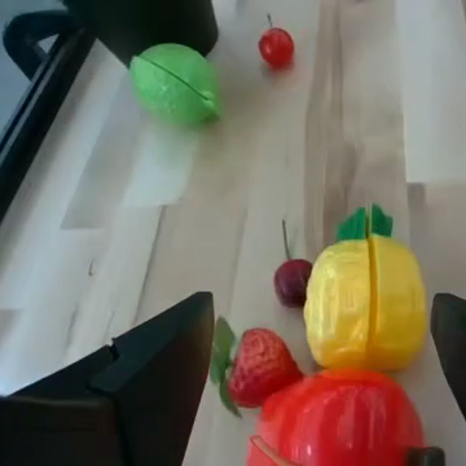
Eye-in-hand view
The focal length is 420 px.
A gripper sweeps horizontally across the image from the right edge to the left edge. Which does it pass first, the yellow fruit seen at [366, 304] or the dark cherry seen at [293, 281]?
the yellow fruit
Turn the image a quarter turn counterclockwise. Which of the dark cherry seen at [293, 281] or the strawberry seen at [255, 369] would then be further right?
the strawberry
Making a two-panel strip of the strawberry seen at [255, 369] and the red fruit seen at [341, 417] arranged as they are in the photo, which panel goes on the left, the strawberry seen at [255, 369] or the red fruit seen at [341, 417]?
the strawberry
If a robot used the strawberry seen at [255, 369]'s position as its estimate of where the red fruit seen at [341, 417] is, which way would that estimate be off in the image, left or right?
left
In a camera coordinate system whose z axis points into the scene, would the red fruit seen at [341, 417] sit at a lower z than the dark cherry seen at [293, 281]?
yes
